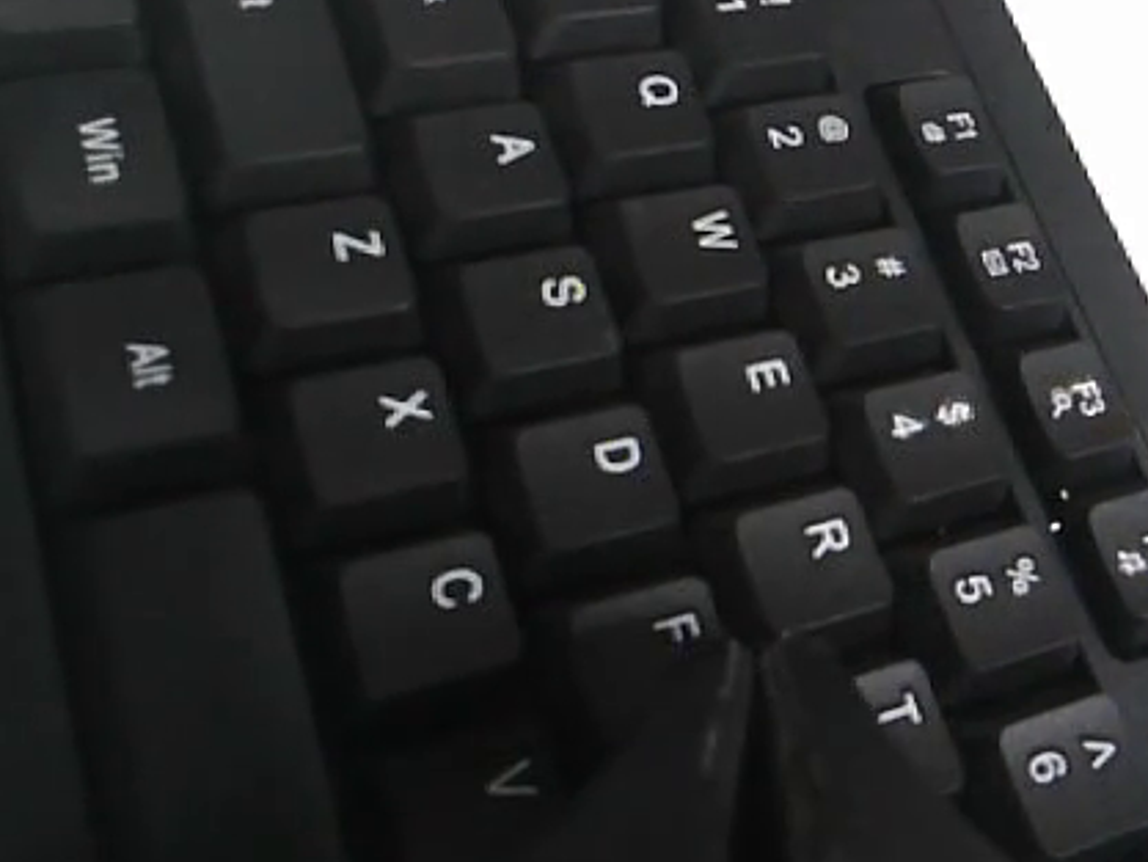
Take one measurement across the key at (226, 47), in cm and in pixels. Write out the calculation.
Physical size ≈ 1.7 cm
Edge pixels: (170, 64), (328, 17)
Size in pixels = √((328 - 170)² + (64 - 17)²) = 165 px
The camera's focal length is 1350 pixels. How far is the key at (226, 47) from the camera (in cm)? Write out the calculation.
Distance = focal length × physical size / size in pixels = 1350 × 1.7 / 165 = 13.9 cm
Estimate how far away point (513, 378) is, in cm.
13.6
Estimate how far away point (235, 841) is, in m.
0.11
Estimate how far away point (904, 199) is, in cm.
16.3
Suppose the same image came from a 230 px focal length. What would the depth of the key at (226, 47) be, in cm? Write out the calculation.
Distance = focal length × physical size / size in pixels = 230 × 1.7 / 165 = 2.4 cm
